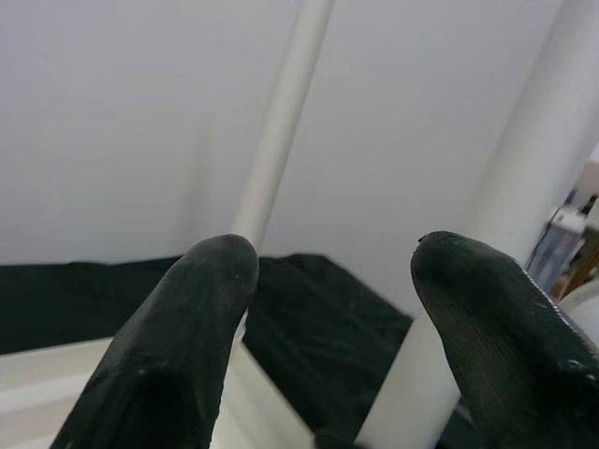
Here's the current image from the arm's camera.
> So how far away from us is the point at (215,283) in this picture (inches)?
2.9 inches
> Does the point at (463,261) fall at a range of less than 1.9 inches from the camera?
No
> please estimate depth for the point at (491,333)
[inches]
2.6 inches
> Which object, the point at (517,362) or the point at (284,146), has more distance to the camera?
The point at (284,146)
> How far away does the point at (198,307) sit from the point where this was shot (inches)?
2.6 inches
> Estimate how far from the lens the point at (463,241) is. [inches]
3.5 inches
